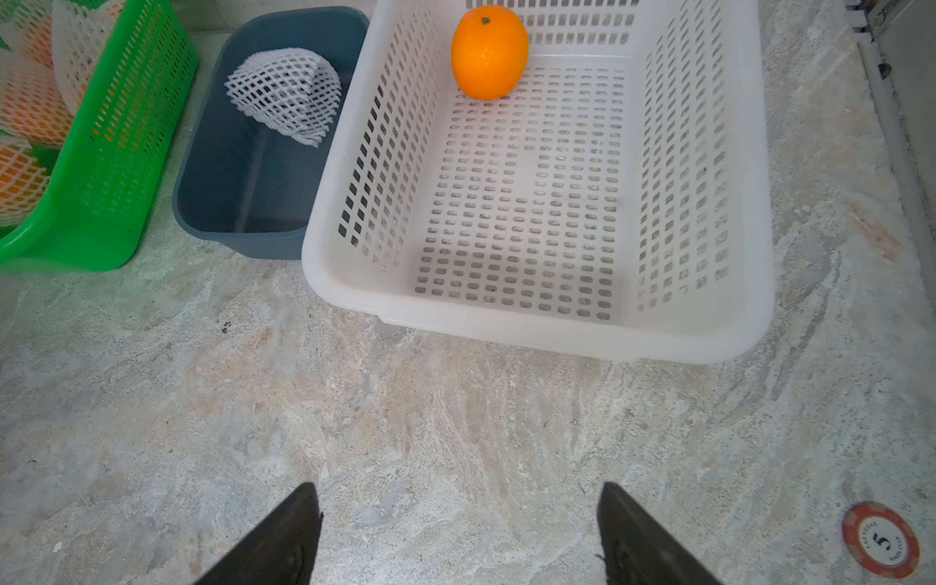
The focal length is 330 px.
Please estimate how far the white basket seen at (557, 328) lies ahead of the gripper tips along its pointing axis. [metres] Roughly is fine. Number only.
0.09
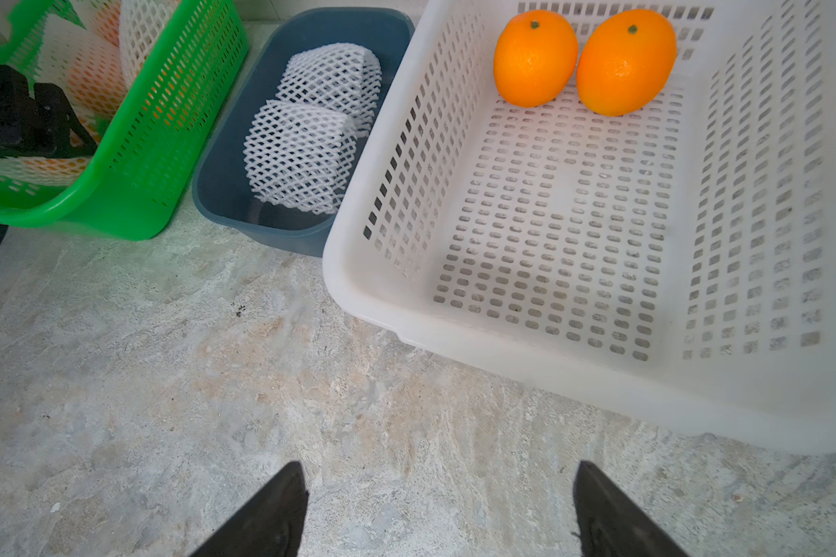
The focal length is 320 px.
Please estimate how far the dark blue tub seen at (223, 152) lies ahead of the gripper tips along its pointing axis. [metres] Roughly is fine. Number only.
0.26
